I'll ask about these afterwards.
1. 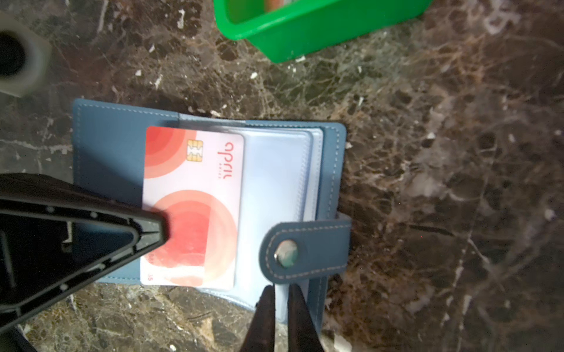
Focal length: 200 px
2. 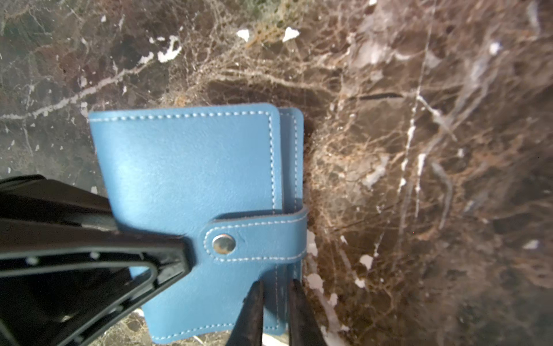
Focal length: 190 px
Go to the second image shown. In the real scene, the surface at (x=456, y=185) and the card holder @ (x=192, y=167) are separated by 0.107 m, point to point.
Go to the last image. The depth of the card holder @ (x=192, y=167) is 0.076 m.
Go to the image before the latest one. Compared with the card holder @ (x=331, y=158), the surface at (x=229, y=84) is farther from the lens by 0.027 m.
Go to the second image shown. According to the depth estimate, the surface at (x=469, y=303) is 0.079 m from the camera.
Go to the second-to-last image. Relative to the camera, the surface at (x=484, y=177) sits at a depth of 0.086 m.
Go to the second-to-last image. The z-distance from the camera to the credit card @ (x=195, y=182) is 0.107 m.
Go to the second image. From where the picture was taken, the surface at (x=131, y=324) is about 0.153 m away.
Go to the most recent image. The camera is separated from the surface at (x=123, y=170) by 0.075 m.
